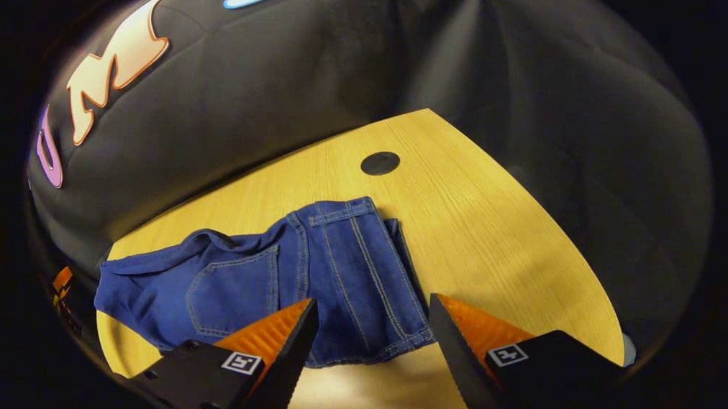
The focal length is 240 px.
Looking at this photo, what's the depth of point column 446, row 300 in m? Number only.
0.13
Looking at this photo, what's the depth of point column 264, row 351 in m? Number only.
0.07
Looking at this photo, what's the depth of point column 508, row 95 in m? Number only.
0.41
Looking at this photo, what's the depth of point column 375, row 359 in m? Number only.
0.13
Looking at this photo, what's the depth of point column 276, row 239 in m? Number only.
0.24
